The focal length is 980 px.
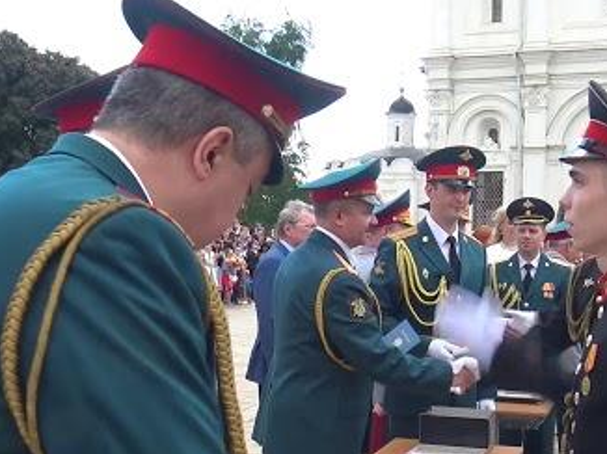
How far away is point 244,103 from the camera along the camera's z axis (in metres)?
1.65

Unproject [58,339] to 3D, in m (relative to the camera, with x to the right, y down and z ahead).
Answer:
(-0.32, 0.15, 1.34)

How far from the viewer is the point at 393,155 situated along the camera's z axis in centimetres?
4829

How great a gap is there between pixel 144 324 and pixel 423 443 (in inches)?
137

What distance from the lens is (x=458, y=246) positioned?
589 centimetres

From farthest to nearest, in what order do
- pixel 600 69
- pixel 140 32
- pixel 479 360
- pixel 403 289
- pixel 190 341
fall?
pixel 600 69 > pixel 403 289 > pixel 479 360 > pixel 140 32 > pixel 190 341

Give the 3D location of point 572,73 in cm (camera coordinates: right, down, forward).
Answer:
(1266, -726, 4583)

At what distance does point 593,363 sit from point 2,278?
153 centimetres

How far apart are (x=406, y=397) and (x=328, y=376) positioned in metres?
1.09

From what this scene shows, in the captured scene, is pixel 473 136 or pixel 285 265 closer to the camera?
pixel 285 265

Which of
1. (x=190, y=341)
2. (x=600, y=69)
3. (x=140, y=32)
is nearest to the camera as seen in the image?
(x=190, y=341)

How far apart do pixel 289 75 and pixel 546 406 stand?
15.2 ft

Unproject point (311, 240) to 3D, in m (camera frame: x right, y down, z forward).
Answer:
(0.04, 0.06, 4.40)

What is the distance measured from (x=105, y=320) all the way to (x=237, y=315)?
22.7 metres

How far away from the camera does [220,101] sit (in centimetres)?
164

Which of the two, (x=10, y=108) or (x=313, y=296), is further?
(x=10, y=108)

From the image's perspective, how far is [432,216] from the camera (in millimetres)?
5849

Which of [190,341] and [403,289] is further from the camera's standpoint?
[403,289]

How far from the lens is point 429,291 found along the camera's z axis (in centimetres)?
564

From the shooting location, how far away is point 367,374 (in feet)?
13.7

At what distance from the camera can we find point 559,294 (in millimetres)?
7201

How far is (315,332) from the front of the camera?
4222 mm

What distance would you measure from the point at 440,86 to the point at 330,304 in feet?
148
